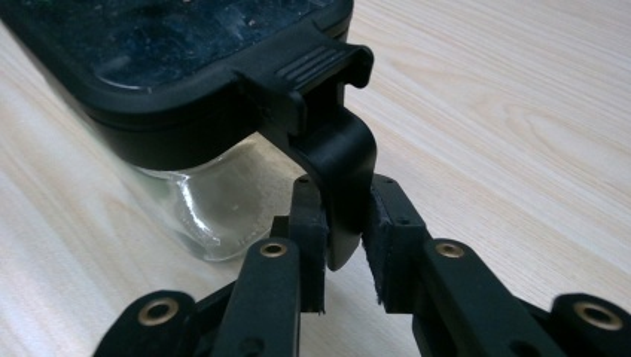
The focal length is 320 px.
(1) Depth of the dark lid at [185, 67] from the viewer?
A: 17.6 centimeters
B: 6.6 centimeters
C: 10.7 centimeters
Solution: B
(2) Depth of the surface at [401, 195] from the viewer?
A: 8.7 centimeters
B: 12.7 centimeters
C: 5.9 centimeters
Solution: A
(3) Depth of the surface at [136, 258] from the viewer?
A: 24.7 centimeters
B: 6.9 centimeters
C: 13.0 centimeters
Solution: C
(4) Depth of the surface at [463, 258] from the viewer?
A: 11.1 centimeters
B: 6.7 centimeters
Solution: B
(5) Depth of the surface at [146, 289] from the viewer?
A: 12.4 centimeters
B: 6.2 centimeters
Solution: A
